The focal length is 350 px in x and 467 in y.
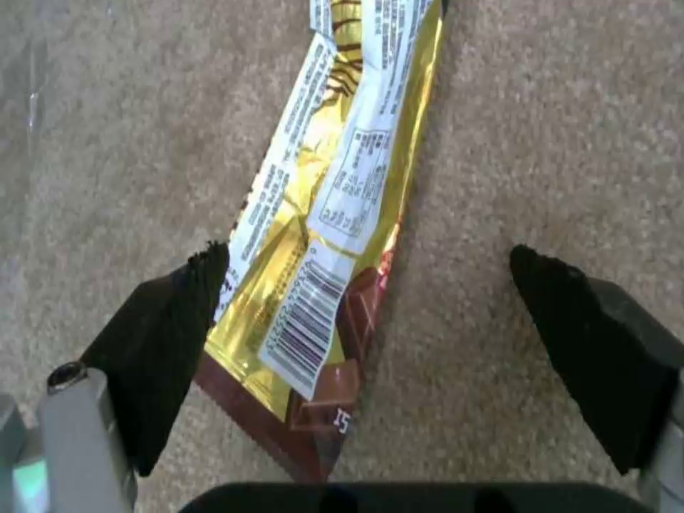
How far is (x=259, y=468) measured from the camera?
5.33 inches

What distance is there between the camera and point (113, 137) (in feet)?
0.61

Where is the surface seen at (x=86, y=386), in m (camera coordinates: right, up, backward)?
(-0.048, -0.018, -0.064)

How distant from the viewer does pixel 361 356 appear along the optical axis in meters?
0.11

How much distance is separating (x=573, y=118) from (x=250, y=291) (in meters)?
0.13

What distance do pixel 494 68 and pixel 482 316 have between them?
75 millimetres

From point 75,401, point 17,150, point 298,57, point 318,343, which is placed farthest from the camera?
point 17,150

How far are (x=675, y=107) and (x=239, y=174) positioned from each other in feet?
0.55

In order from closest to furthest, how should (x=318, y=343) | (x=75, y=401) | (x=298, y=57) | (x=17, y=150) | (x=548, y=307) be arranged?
(x=75, y=401), (x=548, y=307), (x=318, y=343), (x=298, y=57), (x=17, y=150)

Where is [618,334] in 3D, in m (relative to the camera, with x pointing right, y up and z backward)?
(0.063, -0.014, -0.078)

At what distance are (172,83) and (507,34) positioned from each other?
0.530 ft

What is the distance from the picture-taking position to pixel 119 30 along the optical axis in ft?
0.65

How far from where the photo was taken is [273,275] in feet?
0.45

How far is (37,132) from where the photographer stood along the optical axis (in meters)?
0.20

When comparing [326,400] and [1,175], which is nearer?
[326,400]

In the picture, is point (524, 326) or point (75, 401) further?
point (524, 326)

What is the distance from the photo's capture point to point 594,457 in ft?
0.35

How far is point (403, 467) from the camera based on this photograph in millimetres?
121

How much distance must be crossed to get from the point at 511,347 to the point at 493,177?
47 millimetres

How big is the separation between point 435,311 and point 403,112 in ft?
0.18

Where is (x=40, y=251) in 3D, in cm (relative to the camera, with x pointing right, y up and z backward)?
(-16.2, 0.2, -18.5)

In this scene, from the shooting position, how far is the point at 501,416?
0.12 m
